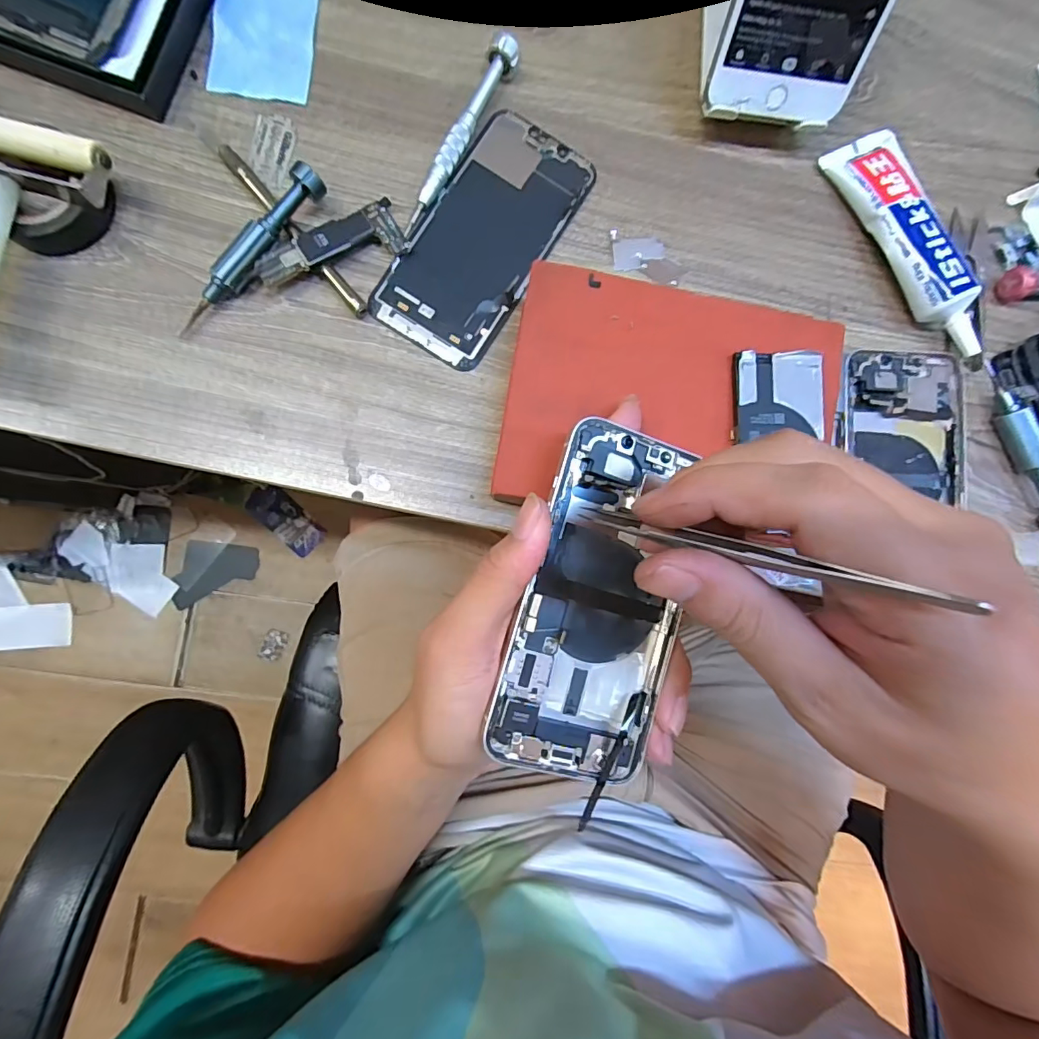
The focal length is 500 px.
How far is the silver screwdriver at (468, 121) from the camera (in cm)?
27.3
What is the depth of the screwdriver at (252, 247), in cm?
25.6
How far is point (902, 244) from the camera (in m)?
0.269
